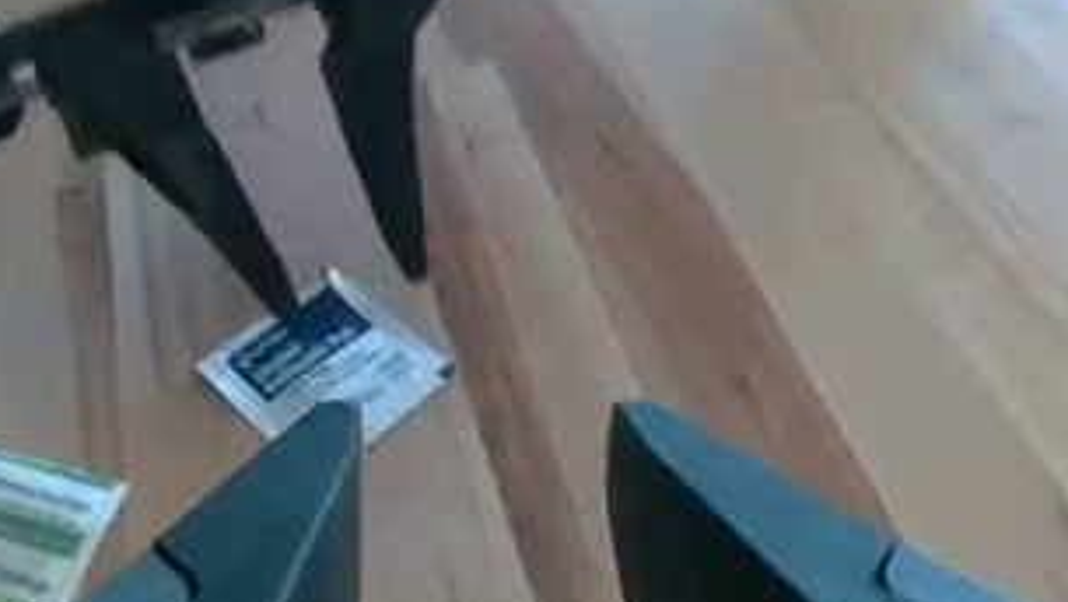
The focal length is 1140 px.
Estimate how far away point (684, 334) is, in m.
0.304
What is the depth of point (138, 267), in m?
0.324
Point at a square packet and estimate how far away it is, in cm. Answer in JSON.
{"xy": [320, 362], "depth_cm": 30.0}
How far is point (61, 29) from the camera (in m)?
0.262
